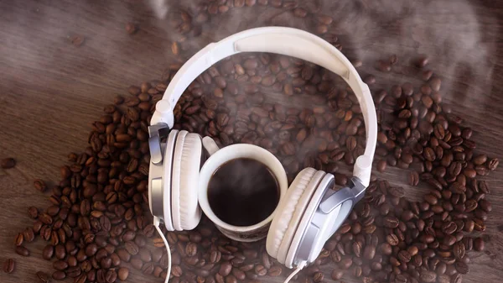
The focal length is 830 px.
What does the headphone headband measure across? Round it.
Around 0.14 m
Give me a length estimate for the padded ear cushion at (168, 179). Round it.
Around 0.07 m
Can you estimate how wide the white coffee cup at (221, 160) actually is? Round it.
Around 0.07 m
